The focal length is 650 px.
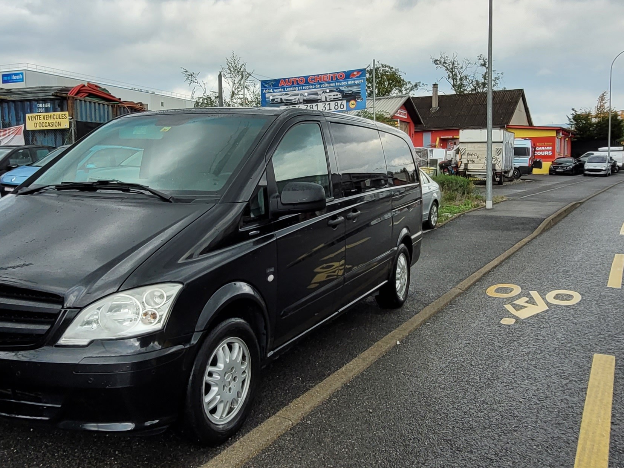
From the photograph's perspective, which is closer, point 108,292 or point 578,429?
point 108,292

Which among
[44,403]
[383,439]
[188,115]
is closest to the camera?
[44,403]

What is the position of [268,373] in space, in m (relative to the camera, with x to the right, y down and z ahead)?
(-0.29, 0.95, 4.49)

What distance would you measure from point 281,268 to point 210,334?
31.2 inches

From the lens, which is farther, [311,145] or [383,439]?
[311,145]

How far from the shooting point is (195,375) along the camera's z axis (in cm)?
317

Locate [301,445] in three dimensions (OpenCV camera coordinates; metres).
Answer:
(-0.05, 1.10, 3.43)

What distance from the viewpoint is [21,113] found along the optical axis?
23.9 meters

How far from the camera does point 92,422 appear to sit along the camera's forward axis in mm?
2979

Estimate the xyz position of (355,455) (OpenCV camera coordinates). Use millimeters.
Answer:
(222, 1115, 3325)

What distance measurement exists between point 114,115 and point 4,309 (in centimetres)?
2527

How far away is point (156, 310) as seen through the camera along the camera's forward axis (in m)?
3.02

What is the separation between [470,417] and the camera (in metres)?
3.76

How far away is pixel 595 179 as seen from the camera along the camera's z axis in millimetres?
36406

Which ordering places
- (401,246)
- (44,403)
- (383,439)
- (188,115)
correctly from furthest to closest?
(401,246)
(188,115)
(383,439)
(44,403)

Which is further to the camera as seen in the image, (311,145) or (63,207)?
(311,145)

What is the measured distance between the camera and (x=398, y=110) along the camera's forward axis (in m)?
38.4

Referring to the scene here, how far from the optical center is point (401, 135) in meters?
6.96

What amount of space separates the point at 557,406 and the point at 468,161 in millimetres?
28021

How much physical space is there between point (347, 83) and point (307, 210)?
23.5 m

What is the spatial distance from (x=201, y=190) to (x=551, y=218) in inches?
440

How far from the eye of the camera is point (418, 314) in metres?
5.99

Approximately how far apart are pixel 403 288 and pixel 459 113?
46234 mm
